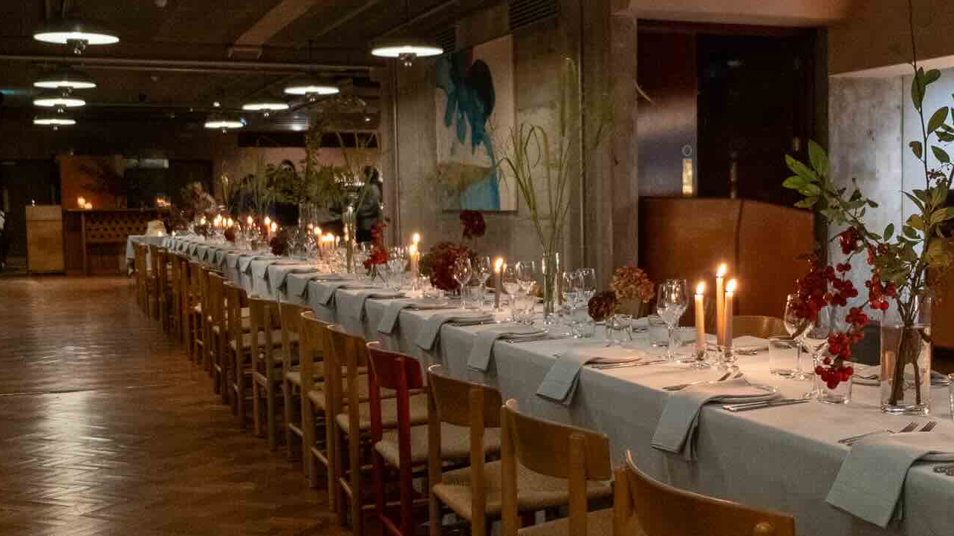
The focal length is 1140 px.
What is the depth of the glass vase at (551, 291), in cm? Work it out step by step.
Opposite edges: (551, 251), (549, 320)
Actual span ≈ 26.8 cm
Span in pixels = √((551 - 549)² + (320 - 251)²) = 69 px
Distance from the camera = focal length × actual span / span in pixels = 1140 × 26.8 / 69 = 442.8 cm
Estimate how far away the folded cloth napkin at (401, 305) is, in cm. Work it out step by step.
Opposite edges: (378, 333), (428, 302)
Actual span ≈ 26.4 cm
Span in pixels = √((428 - 378)² + (333 - 302)²) = 59 px
Distance from the camera = focal length × actual span / span in pixels = 1140 × 26.4 / 59 = 510.1 cm
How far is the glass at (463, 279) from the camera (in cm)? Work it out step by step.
Opposite edges: (464, 256), (464, 302)
Actual span ≈ 20.2 cm
Span in pixels = 302 - 256 = 46 px
Distance from the camera = focal length × actual span / span in pixels = 1140 × 20.2 / 46 = 500.6 cm
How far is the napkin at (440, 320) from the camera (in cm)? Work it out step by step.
Opposite edges: (419, 349), (487, 314)
Actual span ≈ 29.6 cm
Span in pixels = √((487 - 419)² + (349 - 314)²) = 76 px
Distance from the camera = focal length × actual span / span in pixels = 1140 × 29.6 / 76 = 444.0 cm
